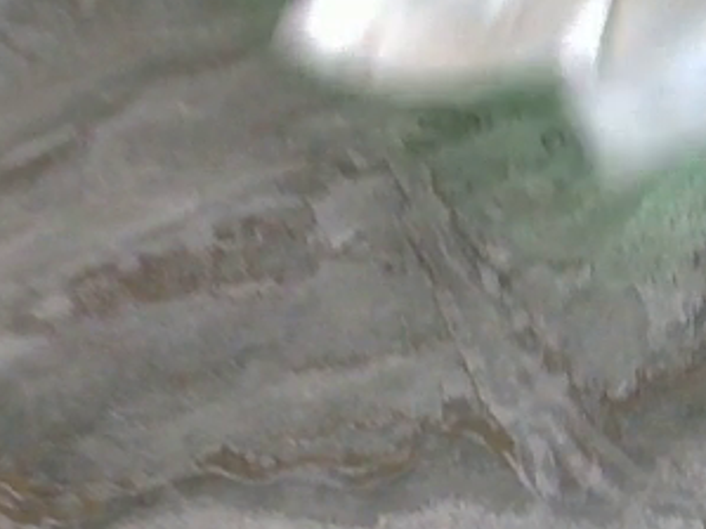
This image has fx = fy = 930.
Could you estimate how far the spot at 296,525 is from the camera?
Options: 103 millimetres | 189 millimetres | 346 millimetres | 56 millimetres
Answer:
346 millimetres
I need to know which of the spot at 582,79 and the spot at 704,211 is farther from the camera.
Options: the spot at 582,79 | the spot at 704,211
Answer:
the spot at 704,211
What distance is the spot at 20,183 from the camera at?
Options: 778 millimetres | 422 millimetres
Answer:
422 millimetres
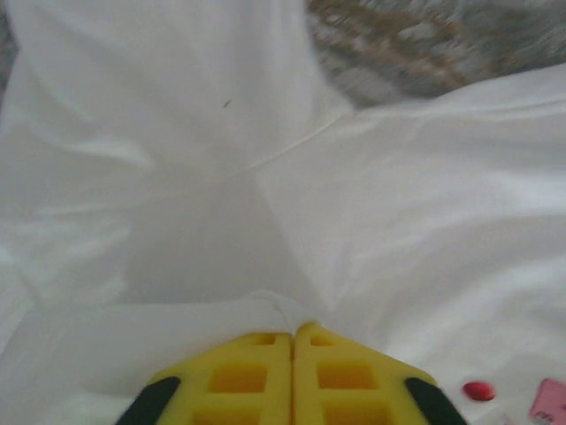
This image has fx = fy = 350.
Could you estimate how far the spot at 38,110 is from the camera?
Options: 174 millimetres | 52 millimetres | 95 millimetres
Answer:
174 millimetres
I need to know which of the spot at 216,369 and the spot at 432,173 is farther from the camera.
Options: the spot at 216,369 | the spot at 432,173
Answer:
the spot at 432,173
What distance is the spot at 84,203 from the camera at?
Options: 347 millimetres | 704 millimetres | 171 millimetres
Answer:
171 millimetres
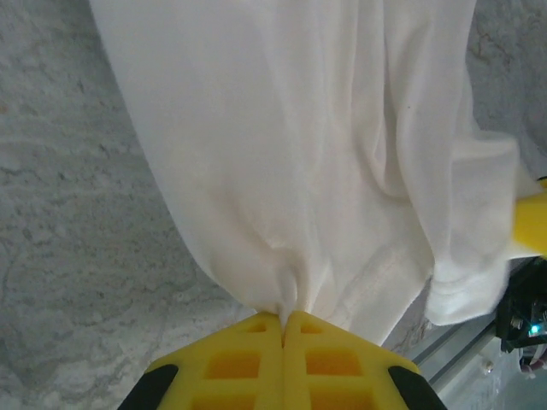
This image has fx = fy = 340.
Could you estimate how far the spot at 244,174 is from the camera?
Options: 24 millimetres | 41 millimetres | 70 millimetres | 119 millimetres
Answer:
119 millimetres
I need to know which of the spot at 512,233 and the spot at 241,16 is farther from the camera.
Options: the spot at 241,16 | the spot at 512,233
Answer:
the spot at 512,233
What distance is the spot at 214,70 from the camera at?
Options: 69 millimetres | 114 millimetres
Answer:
114 millimetres
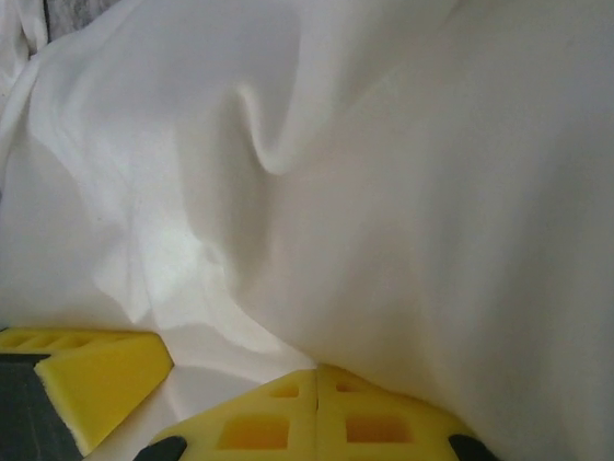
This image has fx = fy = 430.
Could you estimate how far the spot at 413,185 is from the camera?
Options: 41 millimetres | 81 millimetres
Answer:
81 millimetres
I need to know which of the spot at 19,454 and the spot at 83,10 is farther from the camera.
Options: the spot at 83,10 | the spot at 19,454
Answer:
the spot at 83,10
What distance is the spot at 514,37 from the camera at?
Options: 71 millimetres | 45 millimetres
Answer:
71 millimetres
